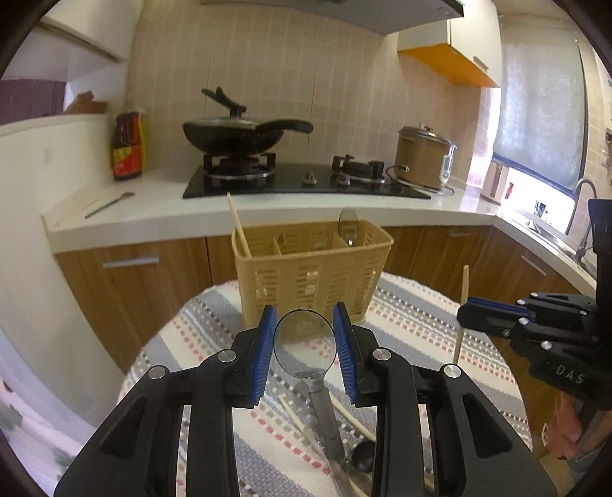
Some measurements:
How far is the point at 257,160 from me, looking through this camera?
26.5 in.
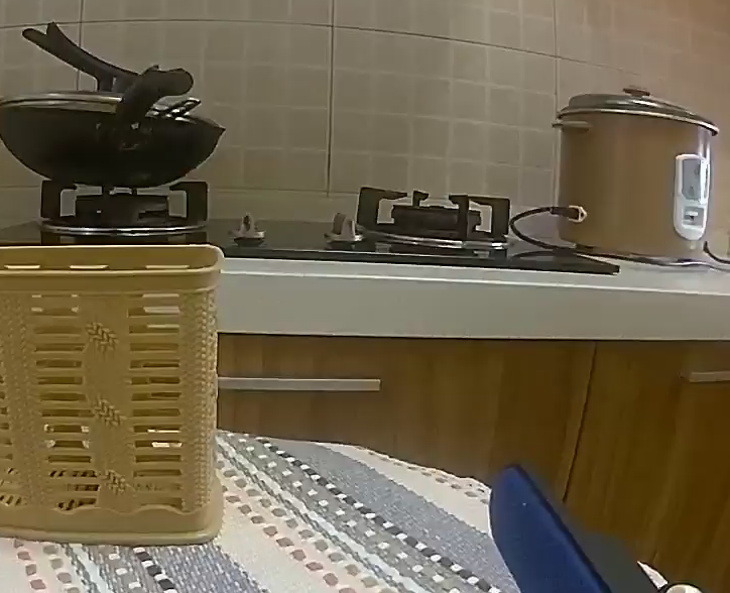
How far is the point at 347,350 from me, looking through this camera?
20.7 in.
